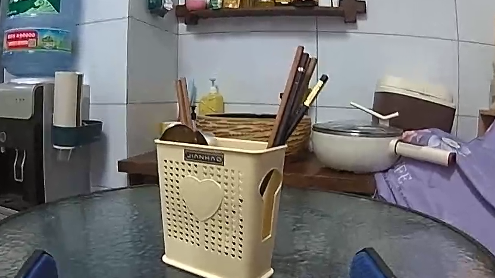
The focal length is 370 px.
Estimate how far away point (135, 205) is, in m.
0.695
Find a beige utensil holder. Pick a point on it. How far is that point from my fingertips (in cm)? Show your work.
Where the fingertips would meet: at (205, 246), depth ≈ 12.9 cm
Beige utensil holder: at (218, 192), depth ≈ 38.5 cm
Forward = object depth − fingertip depth = 38.5 − 12.9 = 25.6 cm
Right of the fingertips ≈ 1.6 cm
Down from the fingertips ≈ 1.2 cm
Distance = √(forward² + right² + down²) = √(25.6² + 1.6² + 1.2²) = 25.7 cm
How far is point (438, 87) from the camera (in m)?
1.066
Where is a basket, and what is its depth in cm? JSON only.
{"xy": [224, 125], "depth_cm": 108.7}
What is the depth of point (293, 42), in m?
1.403
